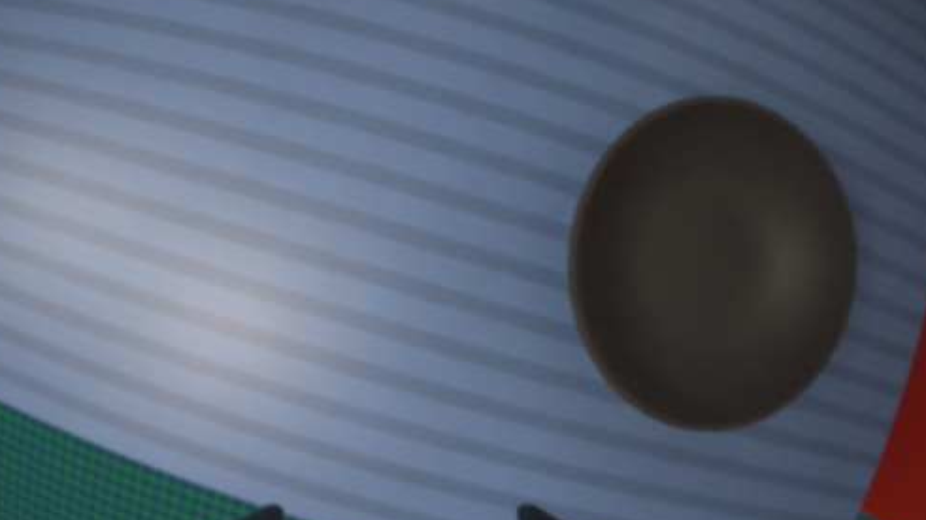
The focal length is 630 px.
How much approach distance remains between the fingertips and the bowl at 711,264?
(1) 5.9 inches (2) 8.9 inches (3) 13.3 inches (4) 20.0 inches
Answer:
(1)
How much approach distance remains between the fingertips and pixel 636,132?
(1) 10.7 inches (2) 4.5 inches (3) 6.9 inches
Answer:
(2)
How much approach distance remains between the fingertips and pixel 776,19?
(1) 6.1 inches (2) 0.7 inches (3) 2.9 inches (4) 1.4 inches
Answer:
(1)
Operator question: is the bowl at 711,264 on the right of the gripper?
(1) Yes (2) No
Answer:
(1)
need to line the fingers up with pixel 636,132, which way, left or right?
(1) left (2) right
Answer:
(2)
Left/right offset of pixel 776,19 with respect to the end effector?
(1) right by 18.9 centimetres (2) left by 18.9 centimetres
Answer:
(1)
